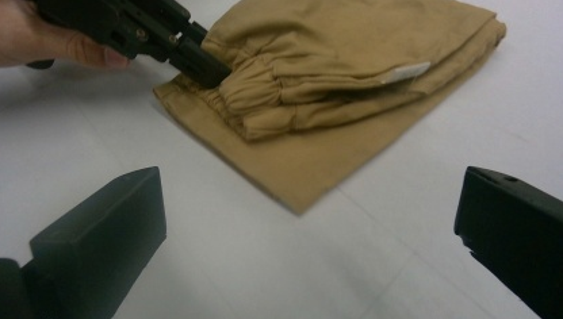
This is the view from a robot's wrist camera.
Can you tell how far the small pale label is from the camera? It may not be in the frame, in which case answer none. About 18.7 centimetres from the camera.
